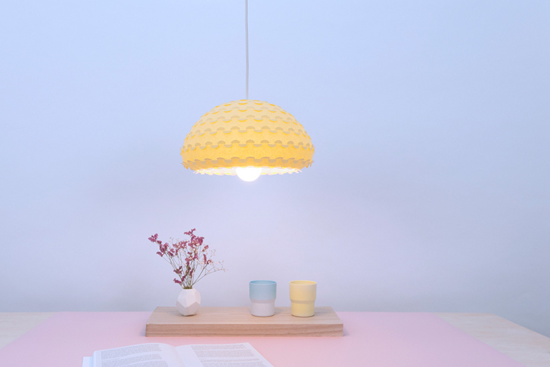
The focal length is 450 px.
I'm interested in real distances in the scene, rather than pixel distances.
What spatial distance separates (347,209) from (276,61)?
815 millimetres

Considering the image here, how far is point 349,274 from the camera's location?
7.44 ft

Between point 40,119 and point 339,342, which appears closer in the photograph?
point 339,342

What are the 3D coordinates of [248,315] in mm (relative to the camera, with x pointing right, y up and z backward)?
(-106, -528, -1808)

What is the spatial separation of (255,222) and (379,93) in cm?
89

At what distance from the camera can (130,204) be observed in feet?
7.21

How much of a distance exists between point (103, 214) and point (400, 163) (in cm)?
149

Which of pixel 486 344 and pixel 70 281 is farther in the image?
pixel 70 281

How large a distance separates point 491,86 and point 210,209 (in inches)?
60.2

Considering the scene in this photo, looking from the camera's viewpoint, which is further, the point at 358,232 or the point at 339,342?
the point at 358,232

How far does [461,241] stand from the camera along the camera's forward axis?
2.30 m

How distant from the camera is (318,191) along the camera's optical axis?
2262 millimetres

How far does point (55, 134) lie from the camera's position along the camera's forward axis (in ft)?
7.12

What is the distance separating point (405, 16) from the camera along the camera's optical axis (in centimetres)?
233

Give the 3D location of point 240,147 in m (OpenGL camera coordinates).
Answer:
(-0.10, 0.10, -1.29)

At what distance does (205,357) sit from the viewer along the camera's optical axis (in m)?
1.36

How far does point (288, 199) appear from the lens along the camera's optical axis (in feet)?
7.37

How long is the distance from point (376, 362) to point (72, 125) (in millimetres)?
1735

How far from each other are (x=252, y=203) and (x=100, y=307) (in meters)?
0.91

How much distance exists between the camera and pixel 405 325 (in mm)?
1856

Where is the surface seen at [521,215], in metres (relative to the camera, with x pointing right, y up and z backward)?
(1.22, -0.16, -2.32)
